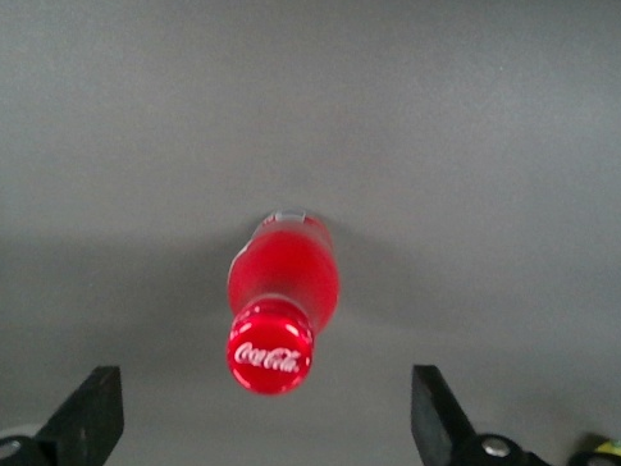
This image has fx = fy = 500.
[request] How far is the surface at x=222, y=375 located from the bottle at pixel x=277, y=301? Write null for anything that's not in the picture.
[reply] About 0.191 meters.
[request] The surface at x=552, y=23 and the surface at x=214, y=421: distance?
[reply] About 0.340 meters.
